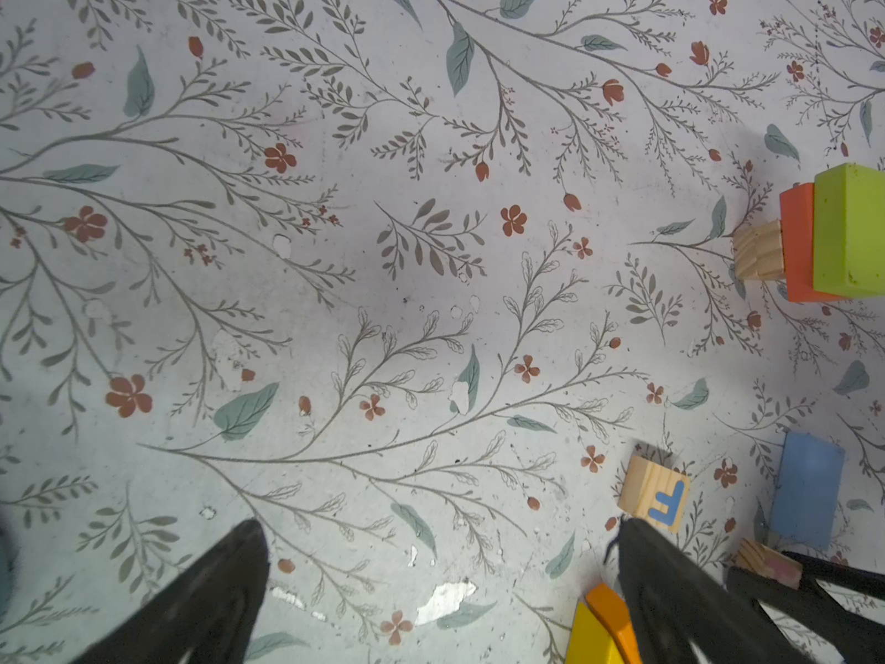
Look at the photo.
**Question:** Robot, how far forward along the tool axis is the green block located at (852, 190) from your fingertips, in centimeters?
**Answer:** Close to 13.3 cm.

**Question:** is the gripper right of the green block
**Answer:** no

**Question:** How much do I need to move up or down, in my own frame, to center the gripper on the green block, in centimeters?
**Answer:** Should be 6.1 cm up.

